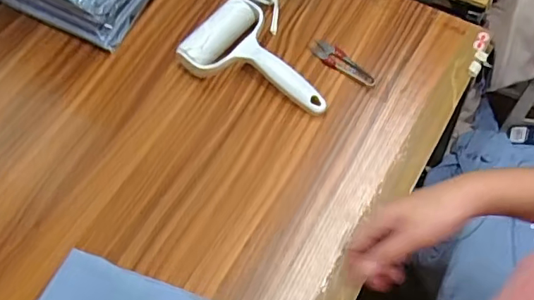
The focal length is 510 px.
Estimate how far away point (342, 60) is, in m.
0.65
